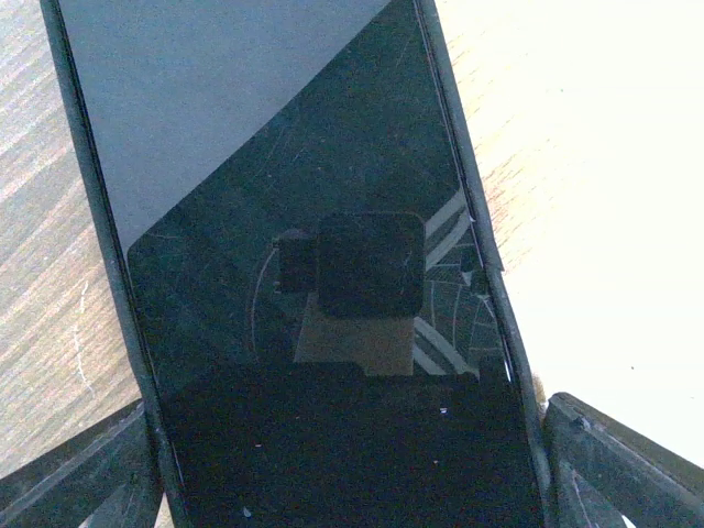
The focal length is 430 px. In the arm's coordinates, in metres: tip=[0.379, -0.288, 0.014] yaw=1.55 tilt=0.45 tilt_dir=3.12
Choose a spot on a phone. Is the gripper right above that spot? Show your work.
Phone: pixel (245, 121)
Where the gripper would land: (353, 423)
Gap right in the image ≈ -0.022 m
Gap up in the image ≈ 0.066 m
Image right, in the arm's axes = (cos(yaw), sin(yaw)) = (cos(1.55), sin(1.55)) = (0.021, 1.000)
Image up, in the arm's axes = (-sin(yaw), cos(yaw)) = (-1.000, 0.021)
Move = gap right · image right + gap up · image up = -0.022 · (0.021, 1.000) + 0.066 · (-1.000, 0.021) = (-0.066, -0.021) m
Goal = tip + move = (0.379, -0.288) + (-0.066, -0.021) = (0.313, -0.309) m
Length of the move = √((-0.066)² + (-0.021)²) = 0.069 m
Lined up (within 0.02 m)? 0.069 ≥ 0.02, so no
